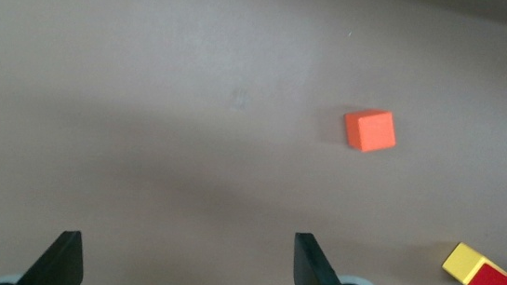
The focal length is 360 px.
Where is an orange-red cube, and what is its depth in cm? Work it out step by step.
Location: (369, 128)
Edge pixels: (347, 133), (393, 127)
Size in pixels = √((393 - 347)² + (133 - 127)²) = 46 px
True size ≈ 6.2 cm
Distance = focal length · true size / size in pixels = 360 · 6.2 / 46 = 48.5 cm
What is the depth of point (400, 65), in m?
0.547
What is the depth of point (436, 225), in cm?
57.1
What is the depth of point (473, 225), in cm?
57.3
